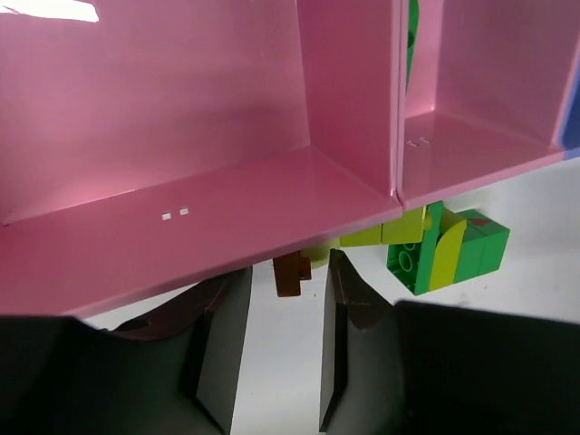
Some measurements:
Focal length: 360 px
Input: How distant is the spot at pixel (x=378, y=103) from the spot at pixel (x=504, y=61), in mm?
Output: 77
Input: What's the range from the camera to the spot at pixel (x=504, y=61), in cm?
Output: 14.7
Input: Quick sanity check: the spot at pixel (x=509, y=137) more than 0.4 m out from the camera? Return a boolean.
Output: false
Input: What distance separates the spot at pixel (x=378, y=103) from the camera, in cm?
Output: 11.3
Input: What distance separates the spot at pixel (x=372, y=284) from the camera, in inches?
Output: 9.6
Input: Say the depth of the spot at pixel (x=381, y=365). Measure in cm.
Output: 3.6
